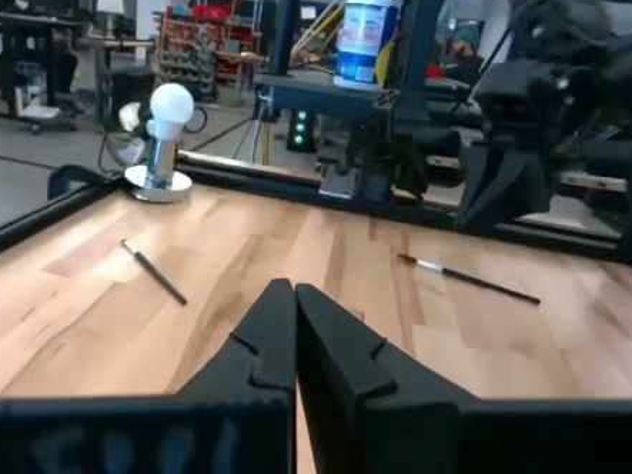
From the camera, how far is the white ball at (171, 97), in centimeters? Approximately 61.2 cm.
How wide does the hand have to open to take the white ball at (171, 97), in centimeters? My estimate is 5.5 cm.
